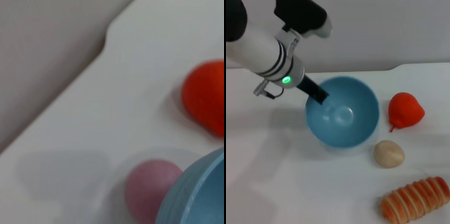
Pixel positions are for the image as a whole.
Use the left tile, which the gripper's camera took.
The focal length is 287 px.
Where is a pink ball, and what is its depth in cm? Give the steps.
Pixel: (150, 188)
Edges: (133, 215), (162, 160)
Span in pixels = √((162 - 133)² + (215 - 160)²) = 62 px
Real span ≈ 6.1 cm
Distance from the camera = focal length · real span / span in pixels = 287 · 6.1 / 62 = 28.2 cm
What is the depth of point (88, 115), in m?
0.363
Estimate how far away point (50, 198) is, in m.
0.316
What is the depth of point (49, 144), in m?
0.348
